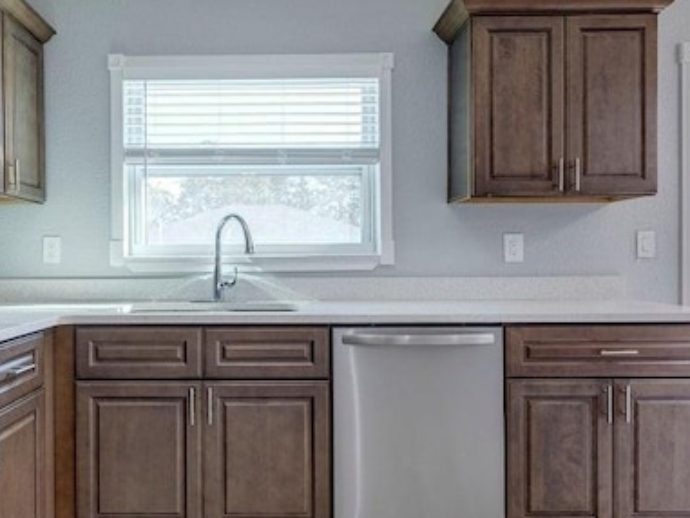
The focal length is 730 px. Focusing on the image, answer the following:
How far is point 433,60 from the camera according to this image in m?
3.23

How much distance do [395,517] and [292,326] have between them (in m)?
0.73

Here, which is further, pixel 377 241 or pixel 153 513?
pixel 377 241

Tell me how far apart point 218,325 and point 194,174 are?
92cm

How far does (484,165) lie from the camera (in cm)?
287

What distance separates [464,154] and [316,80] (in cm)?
72

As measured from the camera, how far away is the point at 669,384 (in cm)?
262

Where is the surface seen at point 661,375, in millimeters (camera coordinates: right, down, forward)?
(1067, 398, 2621)

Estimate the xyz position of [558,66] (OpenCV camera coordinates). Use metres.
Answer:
(0.79, -0.72, 2.86)

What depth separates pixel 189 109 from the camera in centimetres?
312

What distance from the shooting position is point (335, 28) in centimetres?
319

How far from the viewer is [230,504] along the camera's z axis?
2.47 metres

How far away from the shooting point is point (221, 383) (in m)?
2.47

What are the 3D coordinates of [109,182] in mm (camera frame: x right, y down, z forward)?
(-1019, -334, 3086)

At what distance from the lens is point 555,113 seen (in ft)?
9.43

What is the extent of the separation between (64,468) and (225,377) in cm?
63

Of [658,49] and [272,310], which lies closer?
[272,310]

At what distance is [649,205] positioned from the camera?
11.0ft

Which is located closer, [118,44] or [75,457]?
[75,457]

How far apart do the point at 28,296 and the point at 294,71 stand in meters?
1.50

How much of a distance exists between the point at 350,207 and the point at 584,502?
1.47m
